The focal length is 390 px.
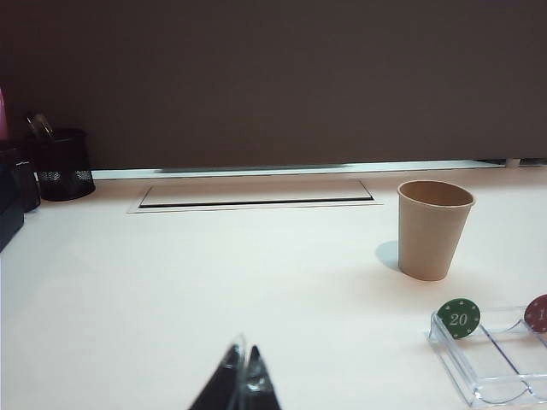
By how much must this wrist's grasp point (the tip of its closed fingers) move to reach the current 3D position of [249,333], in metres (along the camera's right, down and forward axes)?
(-0.019, 0.077, 0.254)

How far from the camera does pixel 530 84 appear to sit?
2.246 feet

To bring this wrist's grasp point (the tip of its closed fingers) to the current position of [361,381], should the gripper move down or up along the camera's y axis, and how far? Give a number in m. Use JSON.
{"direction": "down", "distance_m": 0.097}

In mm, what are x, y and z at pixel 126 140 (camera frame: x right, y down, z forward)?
(-268, -113, 674)

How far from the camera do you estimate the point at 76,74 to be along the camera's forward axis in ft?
2.043

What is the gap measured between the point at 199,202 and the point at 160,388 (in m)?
0.358

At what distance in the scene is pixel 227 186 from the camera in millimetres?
680

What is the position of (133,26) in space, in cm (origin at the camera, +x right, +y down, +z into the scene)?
(-22.6, -27.5, 59.9)

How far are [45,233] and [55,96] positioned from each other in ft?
0.807

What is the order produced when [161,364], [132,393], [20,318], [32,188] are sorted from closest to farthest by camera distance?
[132,393] < [161,364] < [20,318] < [32,188]

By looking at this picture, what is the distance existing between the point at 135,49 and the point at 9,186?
27.4 centimetres

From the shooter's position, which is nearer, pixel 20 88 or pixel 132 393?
pixel 132 393

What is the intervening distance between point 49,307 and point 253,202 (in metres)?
0.315

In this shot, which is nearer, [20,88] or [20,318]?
[20,318]

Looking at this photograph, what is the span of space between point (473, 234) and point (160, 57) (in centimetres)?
53.3

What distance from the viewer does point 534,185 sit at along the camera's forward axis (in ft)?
2.209

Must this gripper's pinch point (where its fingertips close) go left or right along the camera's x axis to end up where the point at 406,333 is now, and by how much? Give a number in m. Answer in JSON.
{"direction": "right", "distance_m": 0.121}

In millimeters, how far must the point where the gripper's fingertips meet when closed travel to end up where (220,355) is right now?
250

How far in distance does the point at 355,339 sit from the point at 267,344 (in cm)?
7.7

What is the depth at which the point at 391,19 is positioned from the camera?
62.3 cm

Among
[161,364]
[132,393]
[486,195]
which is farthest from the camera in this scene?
[486,195]

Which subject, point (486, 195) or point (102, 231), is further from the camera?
point (486, 195)

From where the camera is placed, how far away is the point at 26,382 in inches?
11.85

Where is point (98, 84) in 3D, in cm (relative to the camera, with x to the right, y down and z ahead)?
(-29.5, -19.6, 63.1)

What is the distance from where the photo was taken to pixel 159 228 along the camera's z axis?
53.8 cm

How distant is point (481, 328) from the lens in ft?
1.114

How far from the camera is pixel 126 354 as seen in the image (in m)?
0.327
